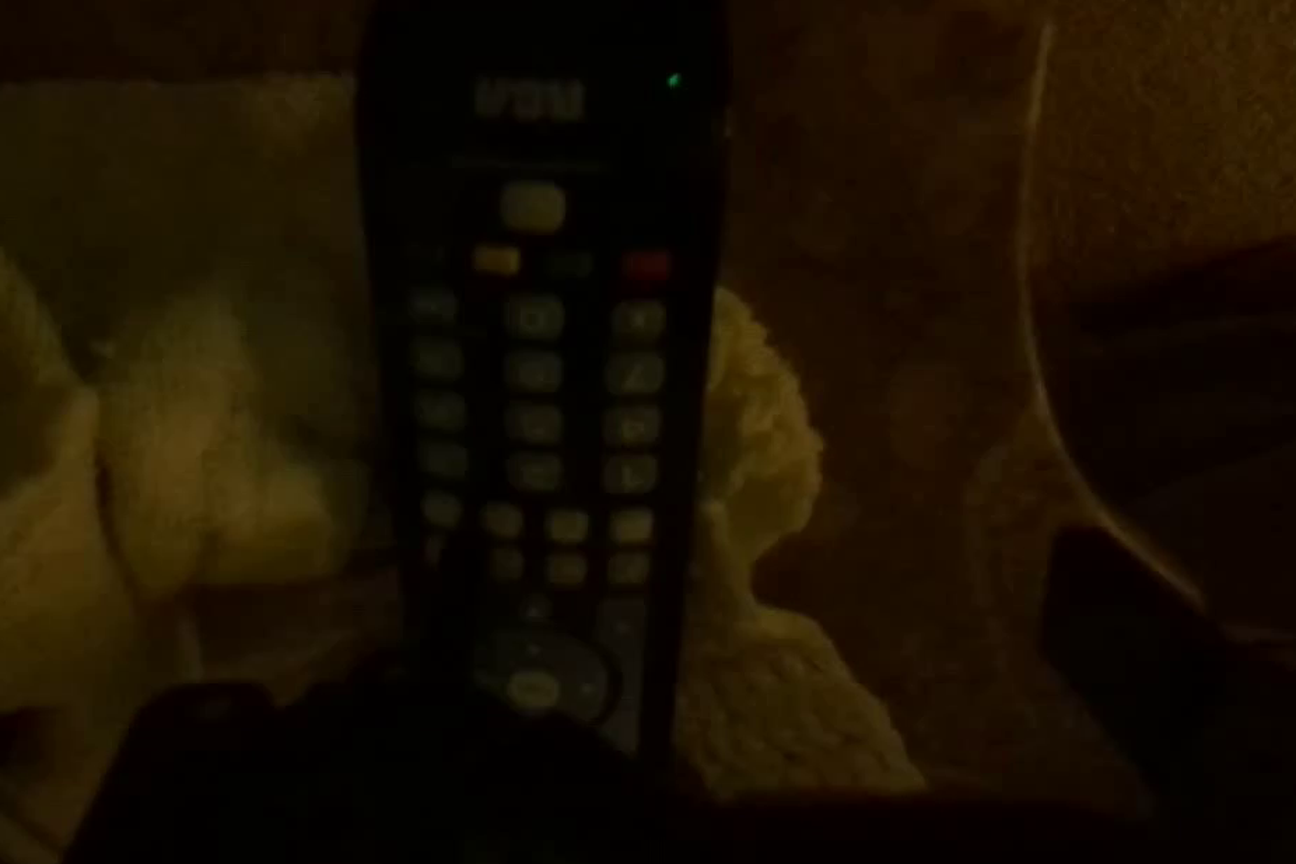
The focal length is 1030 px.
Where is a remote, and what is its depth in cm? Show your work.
Pixel: (536, 398)
Edge pixels: (377, 336), (708, 346)
Size in pixels = sqrt((708 - 377)**2 + (346 - 336)**2) = 331 px
Real size ~ 4.6 cm
Depth = focal length * real size / size in pixels = 1030 * 4.6 / 331 = 14.3 cm
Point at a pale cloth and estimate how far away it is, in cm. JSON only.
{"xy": [801, 678], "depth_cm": 20.5}
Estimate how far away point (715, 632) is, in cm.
19.3
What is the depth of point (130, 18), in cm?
16.9
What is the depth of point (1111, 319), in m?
0.701
